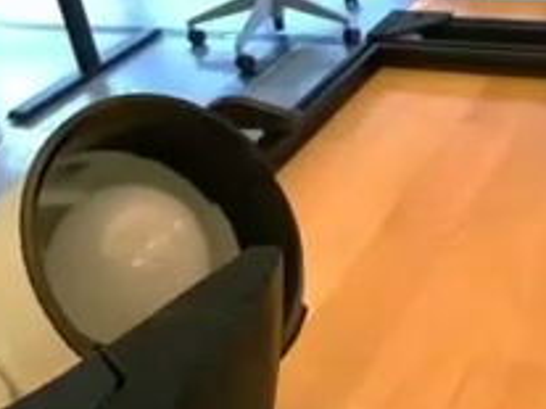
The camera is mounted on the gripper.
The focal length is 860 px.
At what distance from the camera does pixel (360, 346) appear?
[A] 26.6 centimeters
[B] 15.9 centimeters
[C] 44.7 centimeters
C

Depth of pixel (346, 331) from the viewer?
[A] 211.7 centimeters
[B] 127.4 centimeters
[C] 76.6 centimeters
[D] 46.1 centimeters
D

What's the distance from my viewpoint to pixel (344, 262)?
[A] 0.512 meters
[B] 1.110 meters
A

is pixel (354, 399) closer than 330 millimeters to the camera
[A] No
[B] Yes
A

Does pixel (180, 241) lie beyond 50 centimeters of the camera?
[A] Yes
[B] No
B

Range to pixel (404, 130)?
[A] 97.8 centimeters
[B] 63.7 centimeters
B

